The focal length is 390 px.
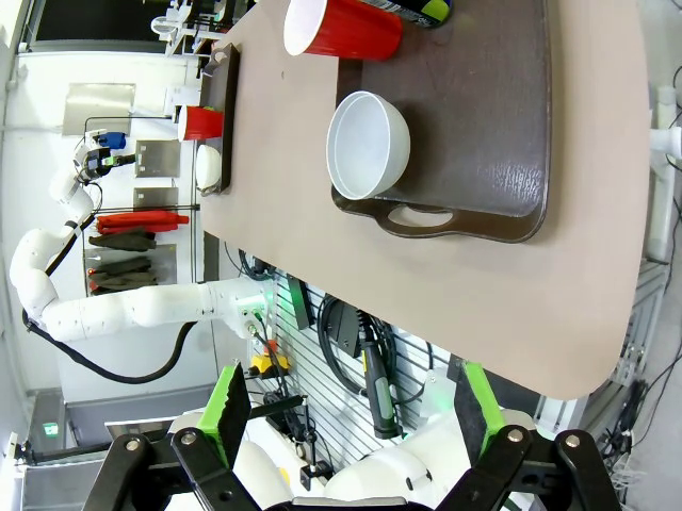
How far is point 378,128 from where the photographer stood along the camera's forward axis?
0.414 metres

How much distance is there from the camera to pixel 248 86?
0.777 metres

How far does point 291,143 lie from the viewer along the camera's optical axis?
0.622 meters

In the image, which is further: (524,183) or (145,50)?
(145,50)

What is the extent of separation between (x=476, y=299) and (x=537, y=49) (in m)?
0.231

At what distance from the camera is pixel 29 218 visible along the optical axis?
279.8 cm

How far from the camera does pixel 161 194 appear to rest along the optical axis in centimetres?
363.4

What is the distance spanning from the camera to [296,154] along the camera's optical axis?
2.007 feet

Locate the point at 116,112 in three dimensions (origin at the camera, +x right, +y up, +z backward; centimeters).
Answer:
(-220.4, 145.9, -305.8)

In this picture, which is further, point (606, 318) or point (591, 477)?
point (606, 318)

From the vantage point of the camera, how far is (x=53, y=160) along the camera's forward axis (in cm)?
281.1

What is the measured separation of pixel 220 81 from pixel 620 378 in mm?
1214

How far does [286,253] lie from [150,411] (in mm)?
4008

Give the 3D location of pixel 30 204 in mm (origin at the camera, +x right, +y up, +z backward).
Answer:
(-3007, 564, -2774)

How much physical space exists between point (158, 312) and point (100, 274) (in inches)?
121.54

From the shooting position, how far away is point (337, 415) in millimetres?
850

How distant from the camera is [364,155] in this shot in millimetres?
430

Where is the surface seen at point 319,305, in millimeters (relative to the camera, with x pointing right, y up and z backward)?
(-62, -93, -874)

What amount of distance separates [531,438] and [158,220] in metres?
4.084

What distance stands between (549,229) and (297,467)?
0.925 metres

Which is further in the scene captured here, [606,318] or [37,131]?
[37,131]

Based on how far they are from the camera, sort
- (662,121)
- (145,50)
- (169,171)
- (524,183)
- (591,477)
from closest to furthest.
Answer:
(591,477), (524,183), (662,121), (145,50), (169,171)

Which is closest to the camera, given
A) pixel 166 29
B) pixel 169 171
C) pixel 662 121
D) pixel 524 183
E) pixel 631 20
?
pixel 631 20
